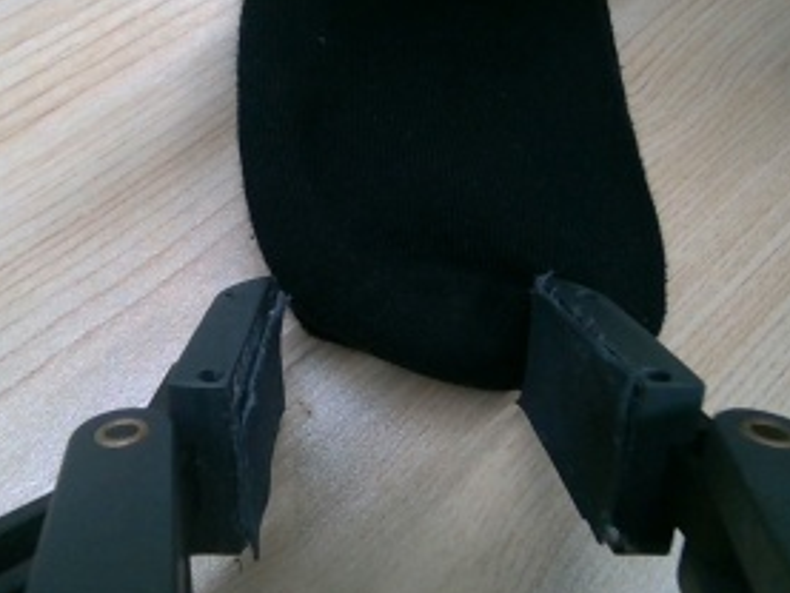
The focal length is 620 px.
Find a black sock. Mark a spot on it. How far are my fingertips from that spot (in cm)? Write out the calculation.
Where the fingertips would meet: pixel (392, 332), depth ≈ 11.4 cm
Black sock: pixel (446, 178), depth ≈ 11.1 cm
Ahead = object depth − fingertip depth = 11.1 − 11.4 = -0.3 cm
Right of the fingertips ≈ 0.9 cm
Down from the fingertips ≈ -2.8 cm
Distance = √(ahead² + right² + down²) = √((-0.3)² + 0.9² + (-2.8)²) = 3.0 cm
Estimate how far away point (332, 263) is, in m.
0.100
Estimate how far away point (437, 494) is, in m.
0.108
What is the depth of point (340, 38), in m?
0.128
